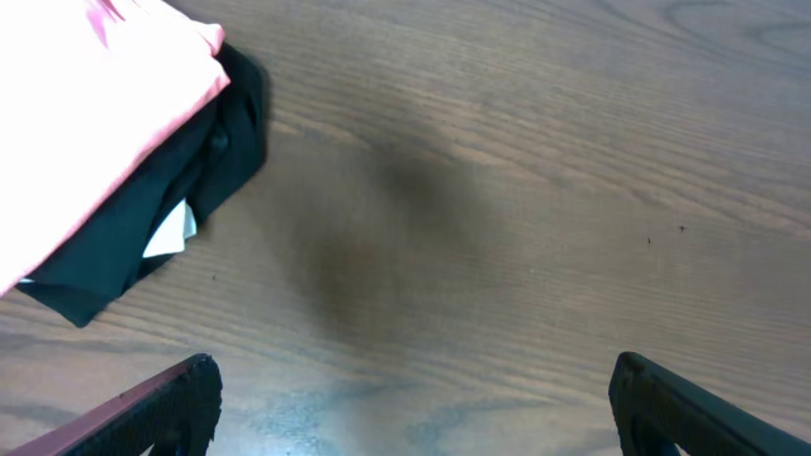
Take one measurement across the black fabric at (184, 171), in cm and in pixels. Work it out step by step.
Real span ≈ 20.8 cm
Edges: (62, 314), (261, 83)
Span in pixels = √((261 − 62)² + (314 − 83)²) = 305 px
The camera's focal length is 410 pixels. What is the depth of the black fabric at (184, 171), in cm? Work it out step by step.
Depth = focal length × real span ÷ span in pixels = 410 × 20.8 ÷ 305 = 28.0 cm
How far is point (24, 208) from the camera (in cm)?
20.4
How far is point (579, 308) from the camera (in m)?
0.33
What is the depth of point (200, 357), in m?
0.09
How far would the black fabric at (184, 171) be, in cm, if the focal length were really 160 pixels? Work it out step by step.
Depth = focal length × real span ÷ span in pixels = 160 × 20.8 ÷ 305 = 10.9 cm
